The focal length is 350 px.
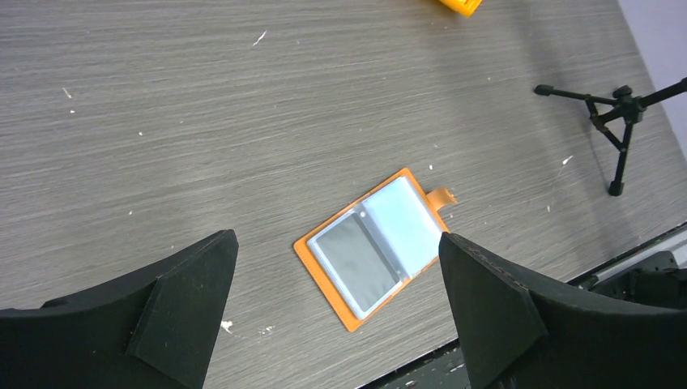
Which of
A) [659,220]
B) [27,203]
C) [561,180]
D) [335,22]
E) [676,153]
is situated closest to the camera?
[27,203]

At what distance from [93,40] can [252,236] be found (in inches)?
9.15

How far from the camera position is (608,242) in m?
0.49

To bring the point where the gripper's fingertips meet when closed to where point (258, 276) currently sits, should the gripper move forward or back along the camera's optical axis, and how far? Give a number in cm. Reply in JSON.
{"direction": "forward", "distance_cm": 17.6}

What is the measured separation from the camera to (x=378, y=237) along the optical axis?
14.26 inches

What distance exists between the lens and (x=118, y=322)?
2.78 inches

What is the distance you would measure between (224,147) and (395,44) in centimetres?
25.1

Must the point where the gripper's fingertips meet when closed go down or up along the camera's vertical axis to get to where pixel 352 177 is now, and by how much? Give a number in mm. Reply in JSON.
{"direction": "up", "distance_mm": 37}

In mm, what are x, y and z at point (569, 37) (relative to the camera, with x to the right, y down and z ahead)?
(365, -255, 561)

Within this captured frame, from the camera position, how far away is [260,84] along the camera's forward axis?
0.36 meters

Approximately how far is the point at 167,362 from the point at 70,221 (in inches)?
10.41

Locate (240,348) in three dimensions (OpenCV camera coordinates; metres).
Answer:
(-0.091, 0.135, 0.307)

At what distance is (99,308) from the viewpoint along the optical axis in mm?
67

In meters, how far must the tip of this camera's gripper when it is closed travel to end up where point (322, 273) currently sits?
0.20

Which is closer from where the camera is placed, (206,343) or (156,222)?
(206,343)

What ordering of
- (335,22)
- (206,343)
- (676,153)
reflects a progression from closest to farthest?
(206,343)
(335,22)
(676,153)

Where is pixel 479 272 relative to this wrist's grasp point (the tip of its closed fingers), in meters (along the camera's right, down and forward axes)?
(0.045, 0.005, -0.043)

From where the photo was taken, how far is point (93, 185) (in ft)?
0.97

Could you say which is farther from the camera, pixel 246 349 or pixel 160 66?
pixel 160 66

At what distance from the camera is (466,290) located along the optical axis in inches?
4.61

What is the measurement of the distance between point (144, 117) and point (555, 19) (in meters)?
0.61

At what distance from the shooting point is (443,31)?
47.0 centimetres

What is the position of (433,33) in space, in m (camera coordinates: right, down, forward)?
(0.119, -0.214, 0.462)

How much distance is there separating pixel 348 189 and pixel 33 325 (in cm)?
32.8

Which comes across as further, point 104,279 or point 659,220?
point 659,220

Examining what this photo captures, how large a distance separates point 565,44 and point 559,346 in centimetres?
64.0

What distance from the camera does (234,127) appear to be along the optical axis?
1.136ft
